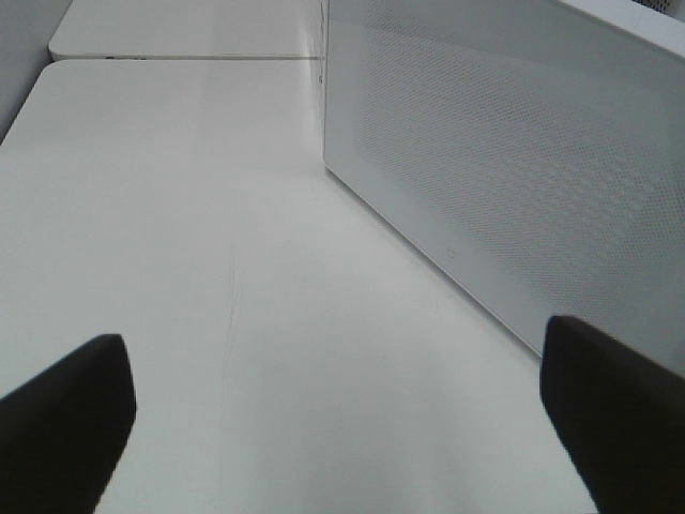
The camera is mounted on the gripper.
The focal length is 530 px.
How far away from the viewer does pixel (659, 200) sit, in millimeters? 273 mm
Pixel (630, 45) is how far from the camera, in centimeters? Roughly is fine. 25 cm
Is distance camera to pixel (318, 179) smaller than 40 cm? no
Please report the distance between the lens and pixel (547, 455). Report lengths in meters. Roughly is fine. 0.36 m
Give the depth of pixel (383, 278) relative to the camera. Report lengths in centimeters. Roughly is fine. 46 cm
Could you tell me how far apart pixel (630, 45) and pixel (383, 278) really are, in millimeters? 260 mm
